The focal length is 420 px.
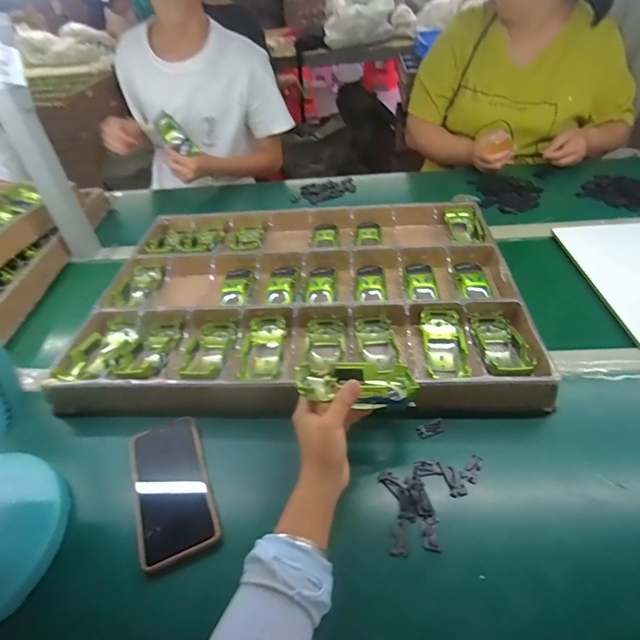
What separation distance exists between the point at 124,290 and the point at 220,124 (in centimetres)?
58.6

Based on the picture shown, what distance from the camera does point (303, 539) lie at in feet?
1.218

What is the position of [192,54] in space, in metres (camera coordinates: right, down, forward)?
(-0.299, -0.624, 0.981)

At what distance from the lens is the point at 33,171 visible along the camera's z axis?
73.6 centimetres

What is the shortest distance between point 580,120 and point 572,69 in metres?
0.168

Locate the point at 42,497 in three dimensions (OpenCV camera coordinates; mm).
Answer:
(-301, 192, 454)

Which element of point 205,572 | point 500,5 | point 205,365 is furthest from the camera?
point 500,5

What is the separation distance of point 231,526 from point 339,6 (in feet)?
7.286

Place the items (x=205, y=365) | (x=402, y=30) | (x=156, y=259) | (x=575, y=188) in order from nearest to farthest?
(x=205, y=365), (x=156, y=259), (x=575, y=188), (x=402, y=30)

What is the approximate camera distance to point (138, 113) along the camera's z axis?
1.111 meters

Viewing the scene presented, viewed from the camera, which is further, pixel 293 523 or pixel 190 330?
pixel 190 330

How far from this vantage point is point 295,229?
841mm

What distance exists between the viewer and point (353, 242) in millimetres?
745

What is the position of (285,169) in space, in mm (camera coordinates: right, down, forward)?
(-163, -712, 1975)

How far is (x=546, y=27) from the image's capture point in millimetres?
952

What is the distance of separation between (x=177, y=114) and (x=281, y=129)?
0.270 meters

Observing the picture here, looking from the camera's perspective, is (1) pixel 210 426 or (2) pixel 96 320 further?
(2) pixel 96 320

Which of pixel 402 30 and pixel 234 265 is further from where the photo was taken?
pixel 402 30

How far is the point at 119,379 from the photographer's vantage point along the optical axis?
54.5cm

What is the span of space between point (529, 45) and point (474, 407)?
0.984 metres

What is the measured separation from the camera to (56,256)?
32.47 inches

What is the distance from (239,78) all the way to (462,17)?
1.761 feet

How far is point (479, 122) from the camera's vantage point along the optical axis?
3.571 feet
